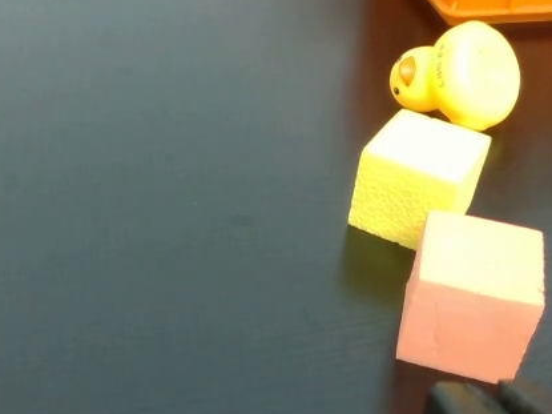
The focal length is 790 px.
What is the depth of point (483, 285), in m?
0.224
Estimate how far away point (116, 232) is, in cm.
29.4
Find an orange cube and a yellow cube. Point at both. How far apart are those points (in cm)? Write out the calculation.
Orange cube: at (475, 288), depth ≈ 22.4 cm
Yellow cube: at (422, 161), depth ≈ 26.9 cm
Offset across the image ≈ 3.9 cm
Depth offset = 26.9 - 22.4 = 4.5 cm
Distance = √(offset across the image² + depth offset²) = √(3.9² + 4.5²) = 6.0 cm
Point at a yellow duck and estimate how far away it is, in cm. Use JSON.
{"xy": [466, 75], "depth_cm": 31.9}
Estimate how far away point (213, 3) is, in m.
0.441
